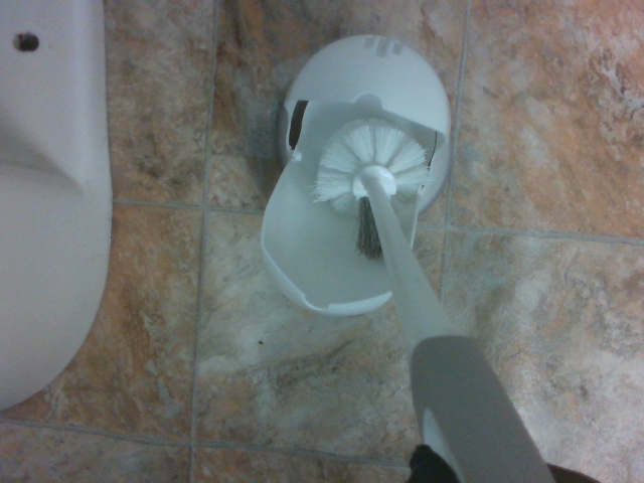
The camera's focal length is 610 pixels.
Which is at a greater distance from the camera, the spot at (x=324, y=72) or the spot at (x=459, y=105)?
spot at (x=459, y=105)
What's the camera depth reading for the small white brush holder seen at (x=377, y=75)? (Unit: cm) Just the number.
30.2
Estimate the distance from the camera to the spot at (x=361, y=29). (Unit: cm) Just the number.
47.2
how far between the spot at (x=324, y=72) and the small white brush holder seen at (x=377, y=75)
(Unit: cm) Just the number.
2.8
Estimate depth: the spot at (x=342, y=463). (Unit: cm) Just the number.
50.1
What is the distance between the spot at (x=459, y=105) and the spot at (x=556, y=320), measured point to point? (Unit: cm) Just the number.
18.3
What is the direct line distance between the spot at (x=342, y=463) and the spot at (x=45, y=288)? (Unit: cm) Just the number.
26.7
